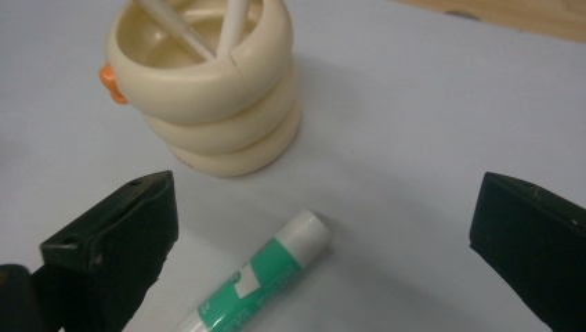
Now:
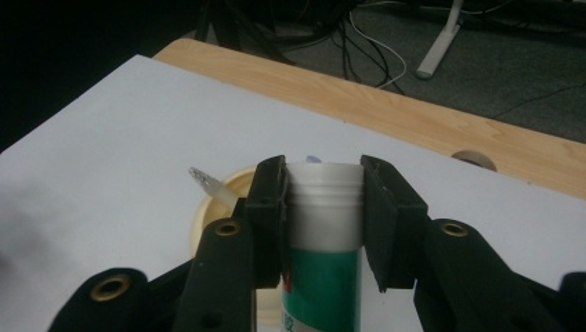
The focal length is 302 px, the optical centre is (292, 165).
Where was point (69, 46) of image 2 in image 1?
out of view
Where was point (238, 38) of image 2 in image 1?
out of view
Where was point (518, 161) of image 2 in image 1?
[510, 18]
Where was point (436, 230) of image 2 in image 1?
on the gripper
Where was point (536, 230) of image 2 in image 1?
[525, 74]
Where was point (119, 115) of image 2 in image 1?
out of view
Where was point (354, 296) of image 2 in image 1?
on the gripper
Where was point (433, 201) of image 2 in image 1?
[412, 52]
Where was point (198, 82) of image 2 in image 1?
out of view
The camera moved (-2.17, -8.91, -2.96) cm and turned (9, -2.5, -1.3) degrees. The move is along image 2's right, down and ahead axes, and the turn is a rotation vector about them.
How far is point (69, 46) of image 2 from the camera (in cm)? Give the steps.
Same point in image 1: out of view, so can't triangulate
Estimated depth: about 68.1 cm
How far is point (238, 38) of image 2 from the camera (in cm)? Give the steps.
Same point in image 1: out of view, so can't triangulate
Estimated depth: about 158.2 cm
